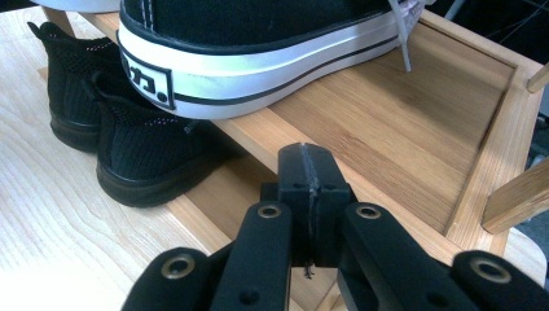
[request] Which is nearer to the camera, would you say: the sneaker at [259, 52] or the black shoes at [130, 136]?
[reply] The sneaker.
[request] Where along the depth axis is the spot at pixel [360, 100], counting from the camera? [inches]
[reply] 6.1 inches.
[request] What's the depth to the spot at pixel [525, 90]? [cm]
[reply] 18.6 centimetres.
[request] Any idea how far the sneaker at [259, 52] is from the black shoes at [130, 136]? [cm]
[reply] 17.0 centimetres.
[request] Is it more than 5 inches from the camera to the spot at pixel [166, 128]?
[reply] Yes.
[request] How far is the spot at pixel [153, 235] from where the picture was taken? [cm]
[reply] 27.2 centimetres.
